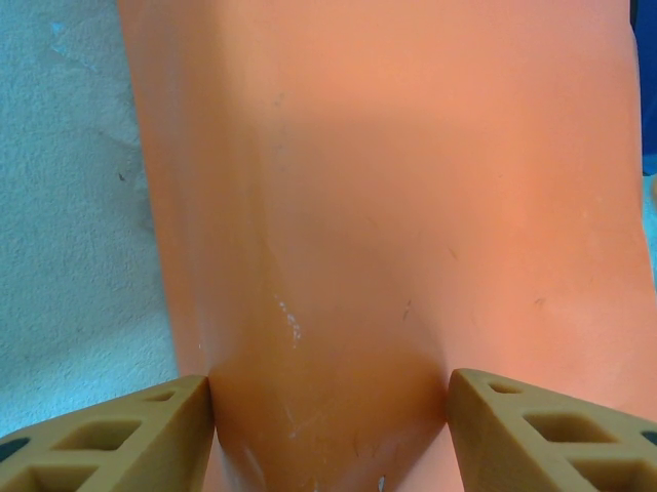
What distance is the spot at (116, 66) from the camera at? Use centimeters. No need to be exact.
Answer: 11 centimeters
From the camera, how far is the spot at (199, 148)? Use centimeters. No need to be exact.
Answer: 7 centimeters
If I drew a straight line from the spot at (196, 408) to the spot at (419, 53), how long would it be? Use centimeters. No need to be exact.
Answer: 9 centimeters
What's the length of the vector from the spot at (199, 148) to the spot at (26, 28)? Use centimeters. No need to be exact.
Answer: 7 centimeters
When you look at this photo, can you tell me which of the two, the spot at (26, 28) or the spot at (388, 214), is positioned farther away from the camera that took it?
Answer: the spot at (26, 28)
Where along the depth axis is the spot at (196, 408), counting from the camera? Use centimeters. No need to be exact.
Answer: 8 centimeters
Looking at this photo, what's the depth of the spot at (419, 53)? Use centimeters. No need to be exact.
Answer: 8 centimeters
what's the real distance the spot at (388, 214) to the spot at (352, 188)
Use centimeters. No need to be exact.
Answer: 1 centimeter
